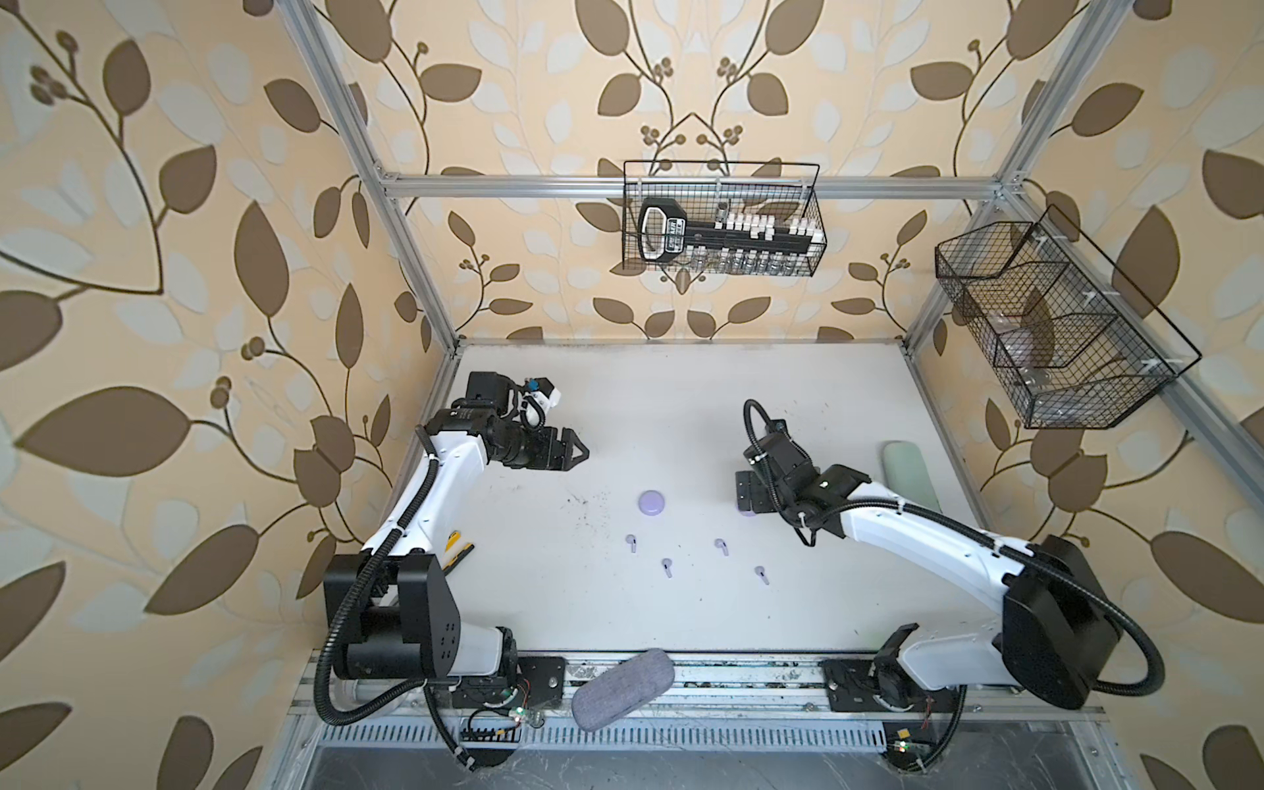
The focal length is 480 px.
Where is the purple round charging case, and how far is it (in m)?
(651, 502), 0.941 m
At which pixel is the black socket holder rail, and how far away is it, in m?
(667, 232), 0.850 m
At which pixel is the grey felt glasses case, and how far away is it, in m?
(643, 676), 0.728 m
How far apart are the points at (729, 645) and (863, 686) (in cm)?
20.7
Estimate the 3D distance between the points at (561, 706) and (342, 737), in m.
0.32
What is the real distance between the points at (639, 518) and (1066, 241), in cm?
87.0
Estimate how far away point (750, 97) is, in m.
0.82
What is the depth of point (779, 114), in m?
0.85
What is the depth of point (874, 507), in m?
0.55
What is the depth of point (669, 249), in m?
0.88
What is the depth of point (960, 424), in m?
1.09
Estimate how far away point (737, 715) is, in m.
0.73
